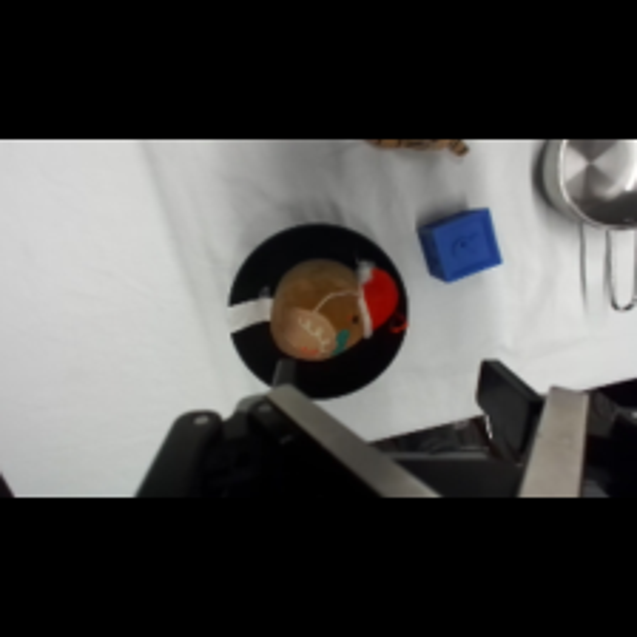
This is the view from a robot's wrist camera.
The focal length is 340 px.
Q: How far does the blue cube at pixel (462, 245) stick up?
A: 4.9 centimeters
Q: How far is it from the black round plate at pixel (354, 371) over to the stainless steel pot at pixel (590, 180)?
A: 31.4 centimeters
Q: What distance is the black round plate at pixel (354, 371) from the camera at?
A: 36.5 centimeters
